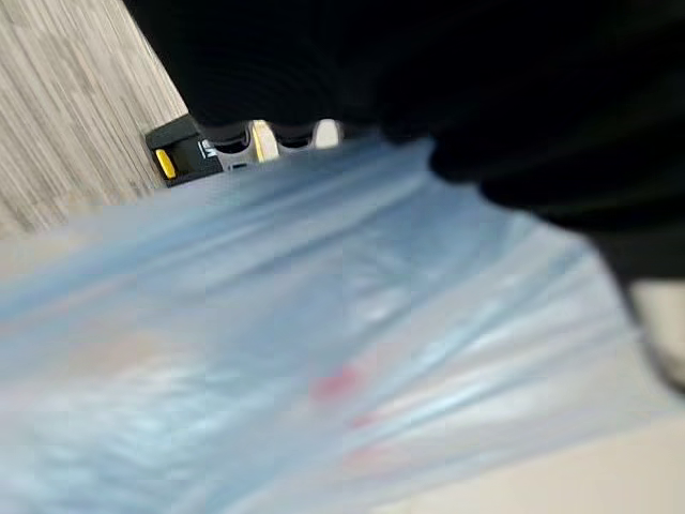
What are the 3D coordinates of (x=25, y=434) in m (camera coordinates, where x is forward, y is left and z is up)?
(0.178, 0.172, -0.084)

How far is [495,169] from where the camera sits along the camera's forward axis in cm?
8.2

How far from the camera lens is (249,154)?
134mm

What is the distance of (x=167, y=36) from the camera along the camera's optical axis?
65 millimetres

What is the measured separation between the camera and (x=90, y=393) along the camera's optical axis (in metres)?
0.19

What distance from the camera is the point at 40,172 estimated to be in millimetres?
845

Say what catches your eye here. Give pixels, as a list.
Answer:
- bag [321,352]

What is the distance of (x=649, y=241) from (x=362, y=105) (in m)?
0.09

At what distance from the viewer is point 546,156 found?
0.08m

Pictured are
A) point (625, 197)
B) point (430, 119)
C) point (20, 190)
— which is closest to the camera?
point (430, 119)

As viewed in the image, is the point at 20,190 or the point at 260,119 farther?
the point at 20,190

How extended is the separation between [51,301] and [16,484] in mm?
100

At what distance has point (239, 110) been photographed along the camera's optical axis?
3.25 inches

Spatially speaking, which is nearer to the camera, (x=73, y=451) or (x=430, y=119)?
(x=430, y=119)

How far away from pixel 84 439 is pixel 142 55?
1775 millimetres

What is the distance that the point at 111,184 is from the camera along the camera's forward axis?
1070mm

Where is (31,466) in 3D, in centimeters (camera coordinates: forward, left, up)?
(17.9, 17.1, -10.2)
